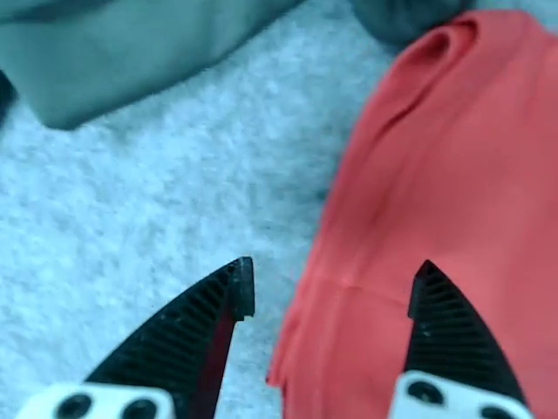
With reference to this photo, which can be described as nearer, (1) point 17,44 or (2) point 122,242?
(1) point 17,44

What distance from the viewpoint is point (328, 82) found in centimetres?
11.7

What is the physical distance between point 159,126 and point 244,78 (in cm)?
3.0

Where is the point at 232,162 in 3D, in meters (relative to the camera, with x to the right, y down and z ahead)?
(-0.012, -0.013, 0.129)

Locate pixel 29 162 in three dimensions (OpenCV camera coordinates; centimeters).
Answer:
(-7.7, -1.3, 12.8)

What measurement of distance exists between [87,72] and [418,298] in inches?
4.22

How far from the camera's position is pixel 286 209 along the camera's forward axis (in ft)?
0.452

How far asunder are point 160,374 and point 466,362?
0.064 meters

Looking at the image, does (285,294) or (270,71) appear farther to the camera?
(285,294)

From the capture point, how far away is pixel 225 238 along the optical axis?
0.143m

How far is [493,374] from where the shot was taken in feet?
0.260

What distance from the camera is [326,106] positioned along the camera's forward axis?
0.120 m

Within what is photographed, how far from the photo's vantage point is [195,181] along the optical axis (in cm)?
13.2

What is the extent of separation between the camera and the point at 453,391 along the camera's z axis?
7.4cm

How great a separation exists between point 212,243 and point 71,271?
54 mm

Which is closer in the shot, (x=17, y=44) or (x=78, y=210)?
(x=17, y=44)

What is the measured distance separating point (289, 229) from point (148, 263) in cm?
5.4

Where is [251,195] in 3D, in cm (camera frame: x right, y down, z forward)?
(-0.6, -0.3, 13.5)

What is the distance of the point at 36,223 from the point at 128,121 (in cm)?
5.2

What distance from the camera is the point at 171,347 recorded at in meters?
0.090

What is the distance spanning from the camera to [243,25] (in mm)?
107
